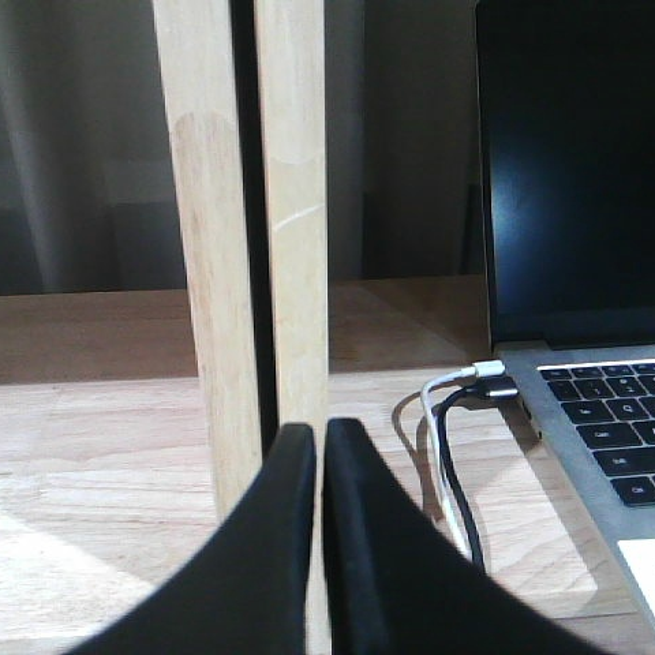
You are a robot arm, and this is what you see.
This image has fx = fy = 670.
* **lateral move to align with the laptop at pixel (628, 108):** 194 mm to the right
* **the laptop at pixel (628, 108) forward separation from the jaw tips along the tool axis:** 325 mm
* **EE vertical move in image to aim at the laptop at pixel (628, 108):** up
